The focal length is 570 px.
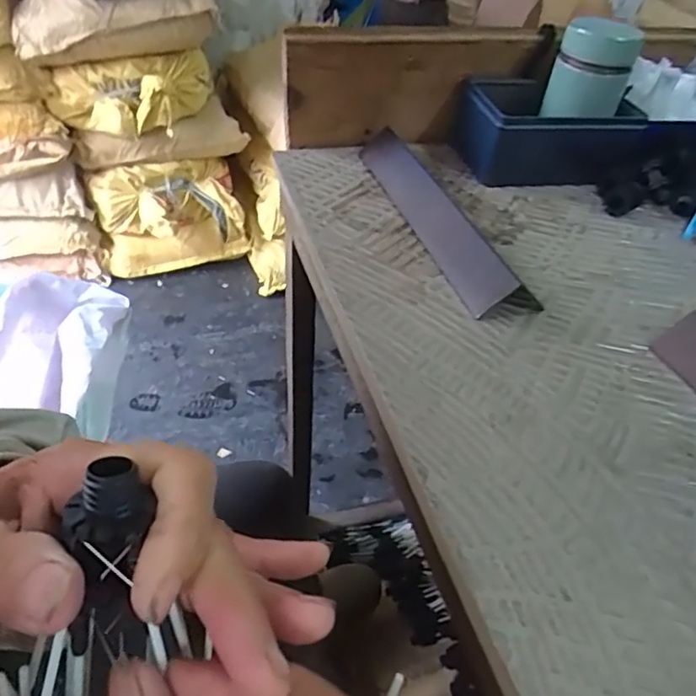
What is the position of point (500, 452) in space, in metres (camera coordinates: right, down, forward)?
(0.078, 0.053, 0.291)

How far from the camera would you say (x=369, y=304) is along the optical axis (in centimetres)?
37.5

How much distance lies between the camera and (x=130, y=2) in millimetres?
1340

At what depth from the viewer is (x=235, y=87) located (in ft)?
6.20

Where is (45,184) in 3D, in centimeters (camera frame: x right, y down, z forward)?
(-80.0, -43.0, 150.9)

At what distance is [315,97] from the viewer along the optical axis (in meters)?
0.51

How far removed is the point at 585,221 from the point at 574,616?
0.34 meters

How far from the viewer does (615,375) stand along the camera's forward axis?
13.43 inches

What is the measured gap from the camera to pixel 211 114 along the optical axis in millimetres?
1668

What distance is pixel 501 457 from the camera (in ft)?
0.95

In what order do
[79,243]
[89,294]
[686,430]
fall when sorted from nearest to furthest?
1. [686,430]
2. [89,294]
3. [79,243]

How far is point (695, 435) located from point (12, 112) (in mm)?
1620

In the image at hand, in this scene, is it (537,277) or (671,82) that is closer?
(537,277)

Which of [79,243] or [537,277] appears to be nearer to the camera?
[537,277]

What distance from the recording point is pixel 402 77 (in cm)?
51.8

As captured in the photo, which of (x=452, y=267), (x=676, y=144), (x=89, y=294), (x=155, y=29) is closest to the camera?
(x=452, y=267)

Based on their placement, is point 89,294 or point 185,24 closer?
point 89,294

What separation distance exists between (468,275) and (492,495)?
168 millimetres

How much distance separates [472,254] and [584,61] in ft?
0.75

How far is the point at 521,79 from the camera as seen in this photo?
1.794 feet

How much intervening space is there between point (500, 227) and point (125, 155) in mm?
1406

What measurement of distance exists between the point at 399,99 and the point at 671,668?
1.579 feet

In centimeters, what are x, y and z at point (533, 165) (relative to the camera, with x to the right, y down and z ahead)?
(17.1, -16.8, 52.7)
